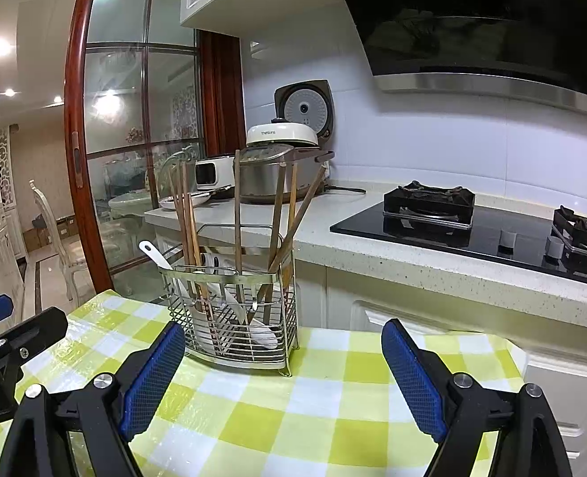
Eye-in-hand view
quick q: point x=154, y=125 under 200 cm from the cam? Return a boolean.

true

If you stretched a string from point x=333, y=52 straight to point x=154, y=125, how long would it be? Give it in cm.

83.3 cm

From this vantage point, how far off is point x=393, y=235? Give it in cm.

48.7 cm

